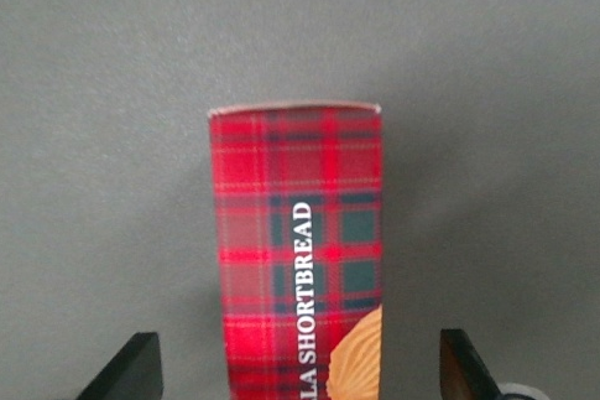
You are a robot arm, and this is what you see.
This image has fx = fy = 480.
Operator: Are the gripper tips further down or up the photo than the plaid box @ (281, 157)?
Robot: down
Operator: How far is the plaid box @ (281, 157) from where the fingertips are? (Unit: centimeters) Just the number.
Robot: 7.8
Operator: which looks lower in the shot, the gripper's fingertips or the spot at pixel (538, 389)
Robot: the spot at pixel (538, 389)
